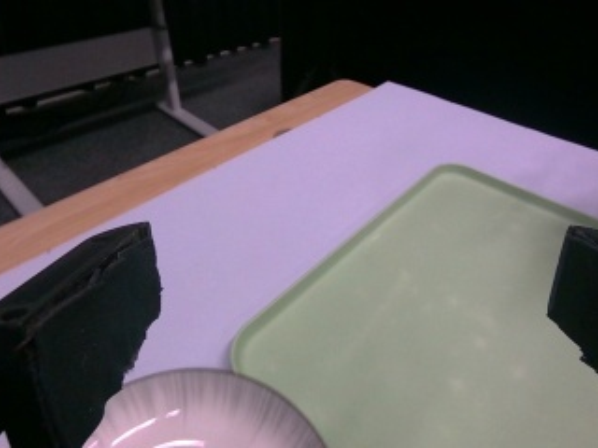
Prompt: Find the depth of the surface at (541, 336). (Unit: centimeters) Digits only.
Response: 32.5

Prompt: Tell me the distance from the camera to the tray at (443, 327). (Unit: centimeters) Digits only.
Response: 33.0

Prompt: The surface at (419, 71) is how far from the camera? (Unit: centimeters) Digits only.
Response: 113.5

Prompt: Distance of the surface at (331, 159) from the lens? (Unit: centimeters) Digits only.
Response: 52.9

Prompt: Say the depth of the surface at (408, 376). (Unit: centimeters) Digits only.
Response: 29.6

